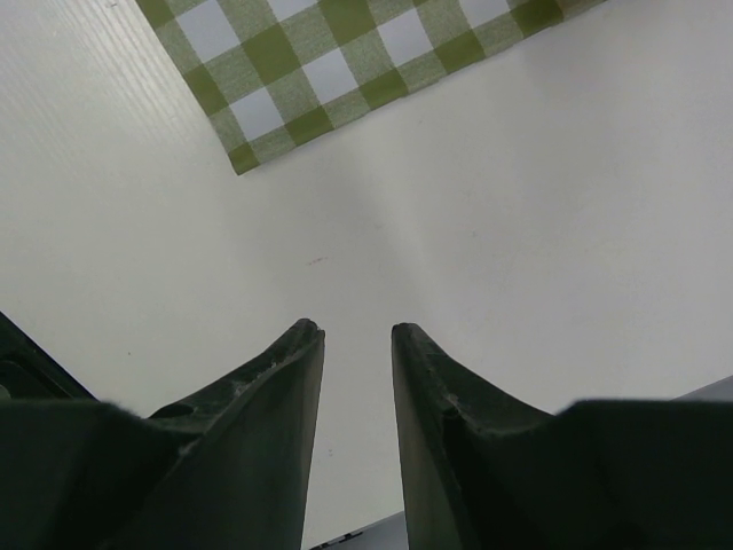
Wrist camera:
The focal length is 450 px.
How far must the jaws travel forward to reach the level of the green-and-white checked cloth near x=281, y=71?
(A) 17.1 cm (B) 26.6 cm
A

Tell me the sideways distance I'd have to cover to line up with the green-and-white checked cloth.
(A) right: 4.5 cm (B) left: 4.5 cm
B

